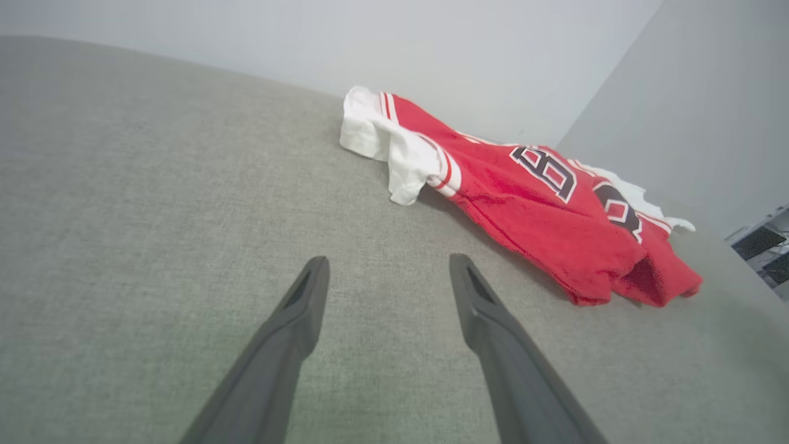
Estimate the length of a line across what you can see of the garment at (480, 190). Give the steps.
Physical size ≈ 33.3 cm
Endpoints: (340, 129), (697, 285)
Apparent size = √((697 - 340)² + (285 - 129)²) = 390 px
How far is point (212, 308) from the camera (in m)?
0.15
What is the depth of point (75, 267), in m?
0.14
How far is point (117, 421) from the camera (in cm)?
11.3
